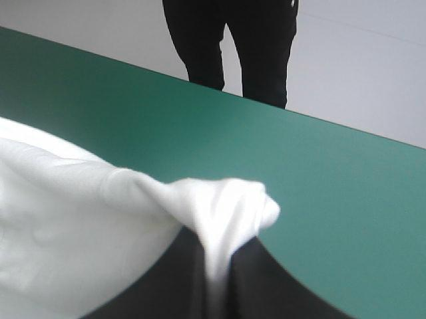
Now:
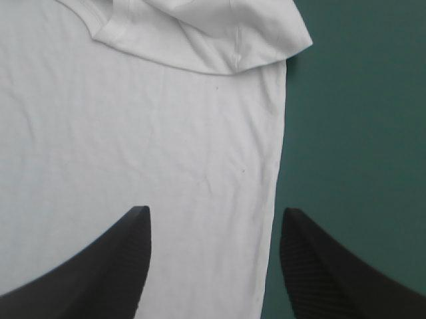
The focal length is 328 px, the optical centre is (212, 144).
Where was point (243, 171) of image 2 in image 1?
out of view
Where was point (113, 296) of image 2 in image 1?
on the gripper
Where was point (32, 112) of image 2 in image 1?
out of view
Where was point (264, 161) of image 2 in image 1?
out of view
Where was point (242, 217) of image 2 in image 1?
out of view
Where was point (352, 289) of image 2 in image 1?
on the gripper
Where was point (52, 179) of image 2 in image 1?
out of view
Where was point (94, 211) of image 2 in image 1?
out of view
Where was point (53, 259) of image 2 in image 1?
out of view
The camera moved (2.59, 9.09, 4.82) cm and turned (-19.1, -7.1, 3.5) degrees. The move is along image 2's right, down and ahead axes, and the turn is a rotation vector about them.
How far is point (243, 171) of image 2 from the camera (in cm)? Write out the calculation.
In image 1: out of view, so can't triangulate
Depth ≈ 37.0 cm
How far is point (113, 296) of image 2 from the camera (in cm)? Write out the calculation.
In image 1: it moves with the camera, so can't triangulate
Depth ≈ 8.3 cm
